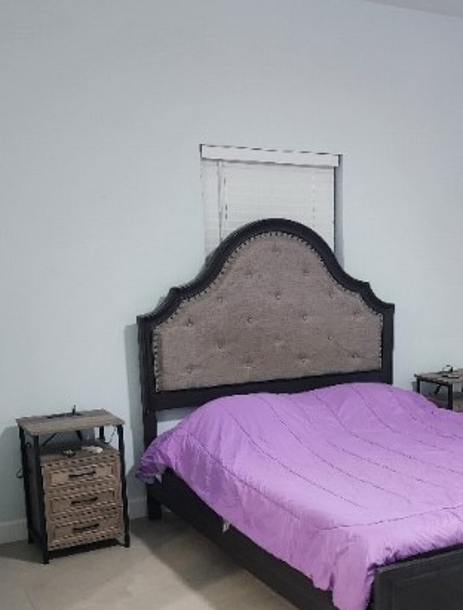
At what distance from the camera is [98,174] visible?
382 cm

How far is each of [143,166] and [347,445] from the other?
1725 mm

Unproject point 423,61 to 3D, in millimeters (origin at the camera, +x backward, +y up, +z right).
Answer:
(-4572, 1425, 1144)

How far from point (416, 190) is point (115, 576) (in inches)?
113

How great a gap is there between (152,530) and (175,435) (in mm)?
536

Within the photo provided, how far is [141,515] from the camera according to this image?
396cm

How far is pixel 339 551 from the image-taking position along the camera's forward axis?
2.24 m

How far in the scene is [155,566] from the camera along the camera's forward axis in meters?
3.29

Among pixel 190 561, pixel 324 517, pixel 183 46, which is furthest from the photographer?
pixel 183 46

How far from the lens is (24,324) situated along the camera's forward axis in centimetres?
368

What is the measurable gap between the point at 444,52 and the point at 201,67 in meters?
1.59

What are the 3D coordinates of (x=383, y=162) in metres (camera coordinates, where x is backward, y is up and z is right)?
(-4.50, 0.83, 0.90)

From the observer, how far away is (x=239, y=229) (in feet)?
13.1

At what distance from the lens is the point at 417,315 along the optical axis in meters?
4.64

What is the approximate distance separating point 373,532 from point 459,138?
10.5ft

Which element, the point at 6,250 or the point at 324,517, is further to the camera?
the point at 6,250

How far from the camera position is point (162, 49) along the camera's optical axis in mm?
3928

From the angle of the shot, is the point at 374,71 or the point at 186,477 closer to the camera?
the point at 186,477

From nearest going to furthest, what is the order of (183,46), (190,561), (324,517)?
(324,517), (190,561), (183,46)

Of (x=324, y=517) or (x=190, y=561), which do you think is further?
(x=190, y=561)

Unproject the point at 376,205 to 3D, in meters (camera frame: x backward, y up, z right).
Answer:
(-4.48, 0.58, 0.86)

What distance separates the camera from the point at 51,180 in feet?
12.2

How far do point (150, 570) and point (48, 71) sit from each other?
2331 mm
